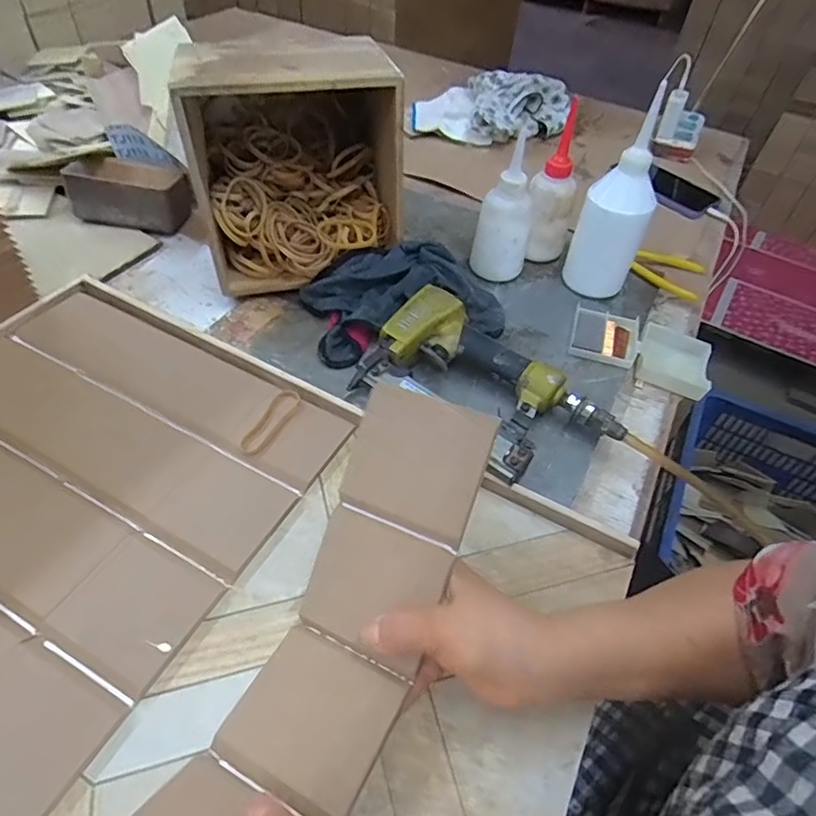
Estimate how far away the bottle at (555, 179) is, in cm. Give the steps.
Endpoints: (573, 97), (566, 242)
Actual size ≈ 16.6 cm
Apparent size = √((573 - 566)² + (242 - 97)²) = 145 px
Focal length ≈ 540 px
Distance from the camera = focal length · actual size / apparent size = 540 · 16.6 / 145 = 61.8 cm
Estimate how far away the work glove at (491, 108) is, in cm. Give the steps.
Endpoints: (410, 120), (572, 98)
Actual size ≈ 27.6 cm
Apparent size = √((572 - 410)² + (120 - 98)²) = 163 px
Distance from the camera = focal length · actual size / apparent size = 540 · 27.6 / 163 = 91.4 cm
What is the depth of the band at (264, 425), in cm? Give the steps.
Endpoints: (296, 392), (244, 454)
Actual size ≈ 7.0 cm
Apparent size = √((296 - 244)² + (454 - 392)²) = 81 px
Distance from the camera = focal length · actual size / apparent size = 540 · 7.0 / 81 = 46.7 cm
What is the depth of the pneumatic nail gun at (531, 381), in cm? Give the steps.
Endpoints: (349, 381), (628, 433)
Actual size ≈ 25.8 cm
Apparent size = √((628 - 349)² + (433 - 381)²) = 284 px
Distance from the camera = focal length · actual size / apparent size = 540 · 25.8 / 284 = 49.1 cm
